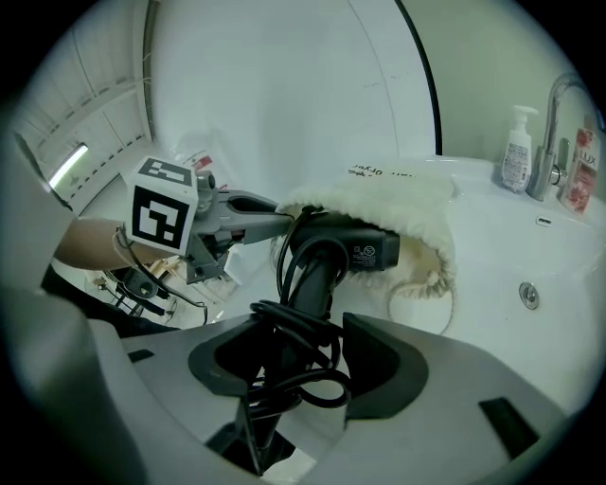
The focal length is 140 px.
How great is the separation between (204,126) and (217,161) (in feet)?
0.875

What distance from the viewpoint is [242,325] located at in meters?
0.070

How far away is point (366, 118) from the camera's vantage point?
0.281m

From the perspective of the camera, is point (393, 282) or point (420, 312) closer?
point (420, 312)

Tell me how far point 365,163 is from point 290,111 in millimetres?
306

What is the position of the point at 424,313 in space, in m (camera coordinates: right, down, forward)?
(0.116, 0.068, 0.105)

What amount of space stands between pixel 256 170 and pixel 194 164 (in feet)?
1.492

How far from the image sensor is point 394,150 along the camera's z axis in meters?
0.294

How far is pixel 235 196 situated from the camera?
0.184m

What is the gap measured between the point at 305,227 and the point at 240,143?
2.589 ft

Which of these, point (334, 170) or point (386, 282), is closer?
point (386, 282)

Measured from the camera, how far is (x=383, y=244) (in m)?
0.117

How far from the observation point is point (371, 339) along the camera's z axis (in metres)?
0.060

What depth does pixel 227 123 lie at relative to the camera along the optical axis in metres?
0.572

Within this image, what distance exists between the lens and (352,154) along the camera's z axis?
1.242 ft

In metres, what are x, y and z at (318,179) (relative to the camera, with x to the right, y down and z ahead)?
(0.056, -0.246, 0.528)
